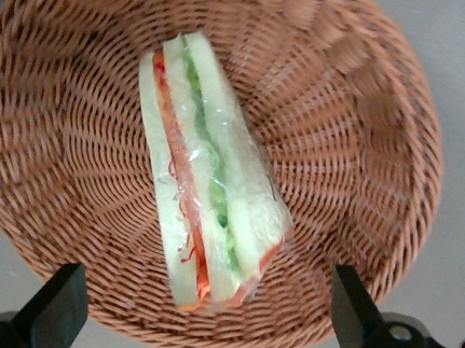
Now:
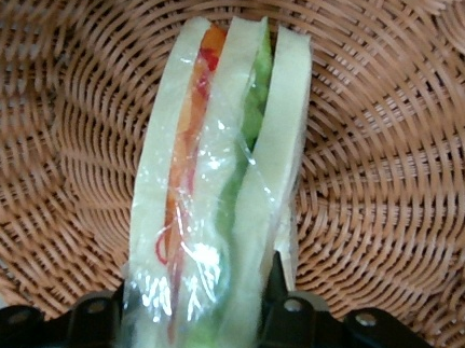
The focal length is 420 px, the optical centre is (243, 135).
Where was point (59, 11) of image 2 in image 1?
[54, 74]
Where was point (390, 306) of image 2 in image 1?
[328, 212]
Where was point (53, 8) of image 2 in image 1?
[49, 72]
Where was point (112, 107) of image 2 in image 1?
[103, 129]
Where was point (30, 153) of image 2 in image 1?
[53, 180]
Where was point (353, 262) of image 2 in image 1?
[291, 186]
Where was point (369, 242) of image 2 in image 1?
[296, 168]
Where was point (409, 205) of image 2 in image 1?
[310, 134]
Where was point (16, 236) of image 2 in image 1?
[56, 243]
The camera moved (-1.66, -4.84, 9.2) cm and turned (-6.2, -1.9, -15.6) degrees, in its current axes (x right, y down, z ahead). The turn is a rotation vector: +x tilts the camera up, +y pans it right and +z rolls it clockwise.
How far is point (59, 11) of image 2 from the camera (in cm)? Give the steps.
In image 1: (54, 74)
Lens distortion: small
Without the rotation = (54, 74) rotated by (6.2, 1.9, 15.6) degrees = (95, -20)
Shift in x = 95 − 59 = 36 px
Pixels from centre = 95 − 243 = -148 px
Depth = (focal length × move right − pixels from centre × move ahead) / shift = (420 × (-1.66) − (-148) × 9.2) / 36 = (-697.2 − (-1361.6)) / 36 = 664.4 / 36 = 18.5 cm
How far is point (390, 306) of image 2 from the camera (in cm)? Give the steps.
In image 1: (328, 212)
Lens distortion: small
Without the rotation = (328, 212) rotated by (6.2, 1.9, 15.6) degrees = (323, 188)
Shift in y = 188 − 306 = -118 px
Pixels from centre = 188 − 135 = 53 px
Depth = (focal length × move down − pixels from centre × move ahead) / shift = (420 × (-4.84) − 53 × 9.2) / (-118) = (-2032.8 − 487.6) / (-118) = -2520.4 / (-118) = 21.4 cm
